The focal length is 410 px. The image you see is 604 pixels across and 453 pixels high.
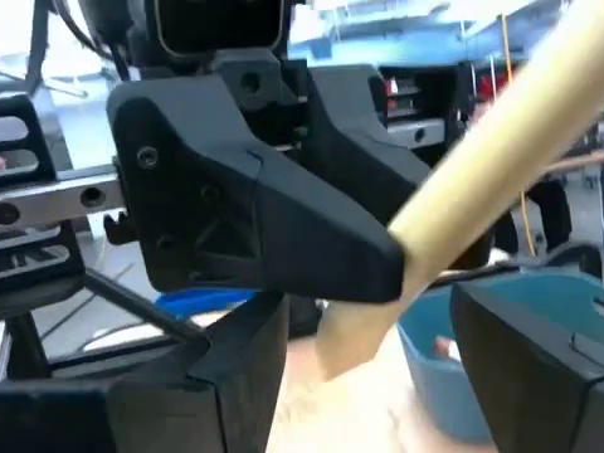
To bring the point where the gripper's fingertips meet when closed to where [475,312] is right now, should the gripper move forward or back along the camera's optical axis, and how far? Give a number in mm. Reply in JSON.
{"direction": "back", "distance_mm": 20}

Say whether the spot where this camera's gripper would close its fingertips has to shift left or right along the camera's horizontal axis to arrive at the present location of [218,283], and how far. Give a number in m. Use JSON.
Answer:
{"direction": "left", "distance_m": 0.041}

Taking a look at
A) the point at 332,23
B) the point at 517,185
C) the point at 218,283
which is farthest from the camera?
the point at 332,23

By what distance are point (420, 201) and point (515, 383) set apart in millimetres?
38

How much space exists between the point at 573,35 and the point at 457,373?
10.93 inches

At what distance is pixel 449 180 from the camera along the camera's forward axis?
7.6 centimetres

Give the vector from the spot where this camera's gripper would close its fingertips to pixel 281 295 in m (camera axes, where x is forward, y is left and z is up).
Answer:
(-0.010, 0.023, 0.003)

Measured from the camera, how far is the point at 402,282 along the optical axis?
78 millimetres

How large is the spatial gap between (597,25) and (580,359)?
2.13 inches

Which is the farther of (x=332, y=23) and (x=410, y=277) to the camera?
(x=332, y=23)

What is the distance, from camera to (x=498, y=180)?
0.072 meters

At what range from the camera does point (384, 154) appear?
0.109 meters

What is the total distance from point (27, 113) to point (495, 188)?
4.90 inches

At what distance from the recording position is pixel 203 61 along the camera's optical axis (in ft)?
0.491

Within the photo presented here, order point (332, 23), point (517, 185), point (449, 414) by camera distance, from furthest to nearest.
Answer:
point (332, 23) → point (449, 414) → point (517, 185)

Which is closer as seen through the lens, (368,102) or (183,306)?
(368,102)

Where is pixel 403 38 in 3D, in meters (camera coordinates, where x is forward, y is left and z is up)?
(4.510, -1.144, 2.119)

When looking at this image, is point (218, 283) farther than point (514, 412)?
Yes

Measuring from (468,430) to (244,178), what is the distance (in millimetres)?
313

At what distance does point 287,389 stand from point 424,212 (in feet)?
1.345

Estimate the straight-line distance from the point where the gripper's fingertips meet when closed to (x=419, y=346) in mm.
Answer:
333

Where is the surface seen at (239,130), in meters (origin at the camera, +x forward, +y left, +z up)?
(0.110, 0.016, 0.026)

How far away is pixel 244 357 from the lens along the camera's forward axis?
69mm

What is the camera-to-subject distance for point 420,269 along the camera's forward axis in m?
0.080

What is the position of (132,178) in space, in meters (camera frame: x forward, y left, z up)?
(0.112, 0.045, 0.013)

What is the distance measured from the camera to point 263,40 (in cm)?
15.4

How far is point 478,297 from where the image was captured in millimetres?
90
